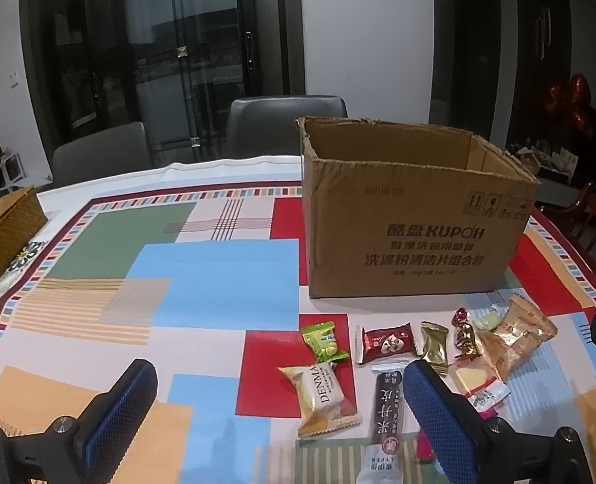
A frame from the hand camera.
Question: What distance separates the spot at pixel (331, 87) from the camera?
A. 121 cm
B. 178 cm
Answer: A

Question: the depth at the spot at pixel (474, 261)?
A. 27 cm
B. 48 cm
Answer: A

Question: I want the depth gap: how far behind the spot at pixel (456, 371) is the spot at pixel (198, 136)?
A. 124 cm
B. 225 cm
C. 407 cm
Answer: A

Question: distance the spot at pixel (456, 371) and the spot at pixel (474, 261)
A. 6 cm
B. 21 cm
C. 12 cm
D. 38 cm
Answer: C

